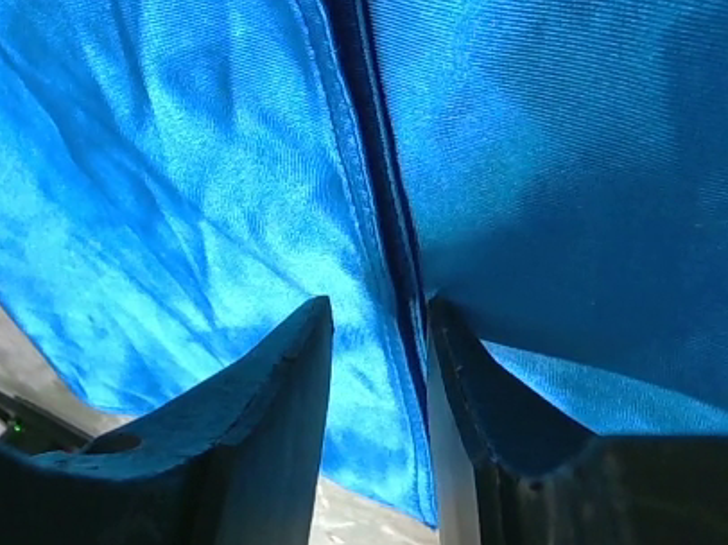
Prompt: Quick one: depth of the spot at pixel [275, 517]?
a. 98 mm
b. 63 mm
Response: a. 98 mm

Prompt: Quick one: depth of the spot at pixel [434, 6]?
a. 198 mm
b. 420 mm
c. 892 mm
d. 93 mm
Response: d. 93 mm

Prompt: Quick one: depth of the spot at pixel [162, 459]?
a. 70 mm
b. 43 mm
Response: a. 70 mm

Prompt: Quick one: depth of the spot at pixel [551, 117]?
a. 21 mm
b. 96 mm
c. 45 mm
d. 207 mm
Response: b. 96 mm

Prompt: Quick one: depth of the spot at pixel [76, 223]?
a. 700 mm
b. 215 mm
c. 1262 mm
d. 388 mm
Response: b. 215 mm

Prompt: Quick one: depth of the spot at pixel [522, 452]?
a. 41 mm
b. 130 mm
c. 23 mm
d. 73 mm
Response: d. 73 mm

